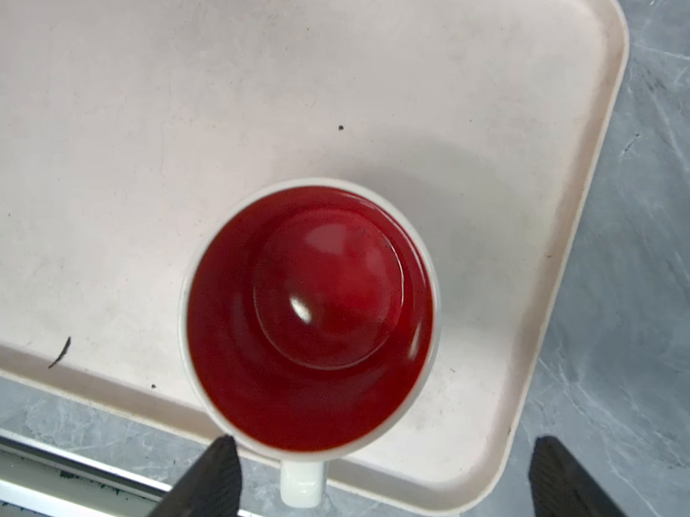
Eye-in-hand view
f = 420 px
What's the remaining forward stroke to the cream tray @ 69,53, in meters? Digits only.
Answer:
0.16
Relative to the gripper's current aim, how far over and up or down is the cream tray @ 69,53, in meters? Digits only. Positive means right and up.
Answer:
-0.17, 0.07
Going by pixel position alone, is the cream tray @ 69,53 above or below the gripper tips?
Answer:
above
